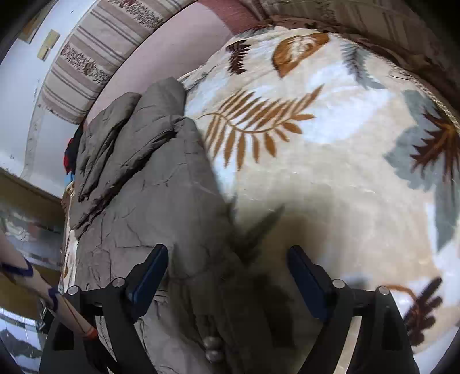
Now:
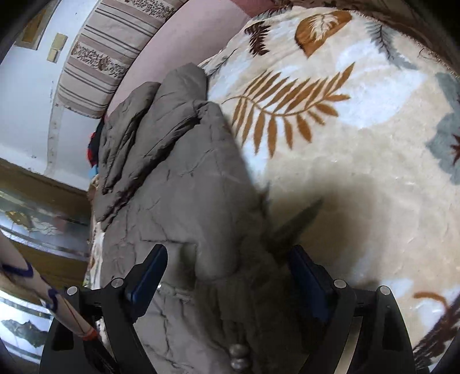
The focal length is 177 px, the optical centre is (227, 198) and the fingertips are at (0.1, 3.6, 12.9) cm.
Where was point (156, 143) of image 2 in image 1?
[134, 154]
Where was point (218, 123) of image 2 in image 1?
[193, 138]
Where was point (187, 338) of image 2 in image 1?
[164, 337]
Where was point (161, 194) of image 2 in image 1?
[137, 202]
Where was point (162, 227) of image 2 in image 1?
[137, 234]
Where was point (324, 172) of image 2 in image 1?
[286, 183]
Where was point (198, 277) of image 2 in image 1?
[171, 279]
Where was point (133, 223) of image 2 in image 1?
[108, 231]
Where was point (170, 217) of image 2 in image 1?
[145, 225]
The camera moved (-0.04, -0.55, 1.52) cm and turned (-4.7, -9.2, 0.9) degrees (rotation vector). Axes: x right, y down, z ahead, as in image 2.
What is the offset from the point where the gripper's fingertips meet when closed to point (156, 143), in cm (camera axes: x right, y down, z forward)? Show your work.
Match in image 1: (134, 154)
Lens distortion: too large to triangulate
Depth by eye ≈ 24.0 cm
Right of the camera ≈ -10.5 cm
Down from the camera ≈ -8.2 cm
From the fingertips = (right, down, depth) − fingertips = (-10.5, -8.2, 24.0) − (0.1, 3.6, 12.9) = (-10.6, -11.8, 11.1) cm
Would the fingertips close on that exact spot? no
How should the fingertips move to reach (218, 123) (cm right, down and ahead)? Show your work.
Match in image 1: (193, 138)
Lens distortion: small
With the camera's turn undone = (193, 138) rotated by (4.7, 9.2, -0.9) degrees = (220, 123)
Disparity in x = 220 − 218 = 2 px, too small to triangulate
Depth by eye ≈ 17.5 cm
Right of the camera ≈ -0.9 cm
Down from the camera ≈ -7.9 cm
From the fingertips = (right, down, depth) − fingertips = (-0.9, -7.9, 17.5) − (0.1, 3.6, 12.9) = (-1.0, -11.5, 4.6) cm
Would the fingertips close on that exact spot? no
